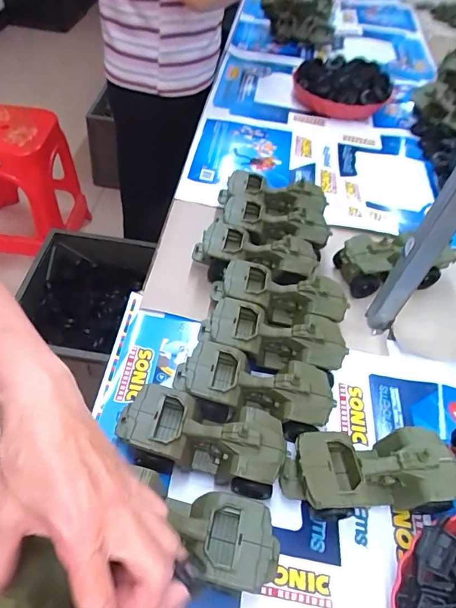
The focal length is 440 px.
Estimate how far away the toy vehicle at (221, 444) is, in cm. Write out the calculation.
Opposite edges: (119, 419), (285, 459)
Actual span ≈ 19.7 cm
Apparent span = √((285 - 119)² + (459 - 419)²) = 171 px
Depth = focal length × actual span / apparent span = 440 × 19.7 / 171 = 50.7 cm
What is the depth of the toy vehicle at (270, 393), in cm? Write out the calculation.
Opposite edges: (179, 366), (328, 420)
Actual span ≈ 19.7 cm
Apparent span = √((328 - 179)² + (420 - 366)²) = 158 px
Depth = focal length × actual span / apparent span = 440 × 19.7 / 158 = 54.9 cm
